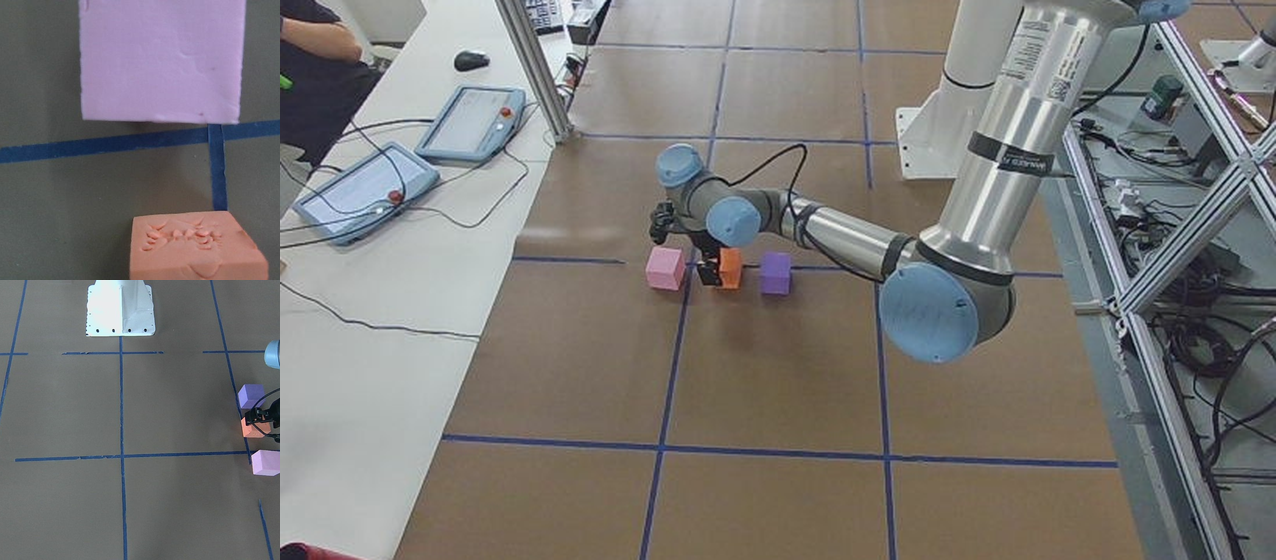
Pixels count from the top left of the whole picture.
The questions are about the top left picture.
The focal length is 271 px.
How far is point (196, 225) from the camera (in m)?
0.152
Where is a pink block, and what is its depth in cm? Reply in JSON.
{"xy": [160, 58], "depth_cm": 10.2}
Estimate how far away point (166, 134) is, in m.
0.166
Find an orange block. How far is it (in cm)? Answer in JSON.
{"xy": [196, 248], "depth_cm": 12.8}
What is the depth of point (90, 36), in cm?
9.9
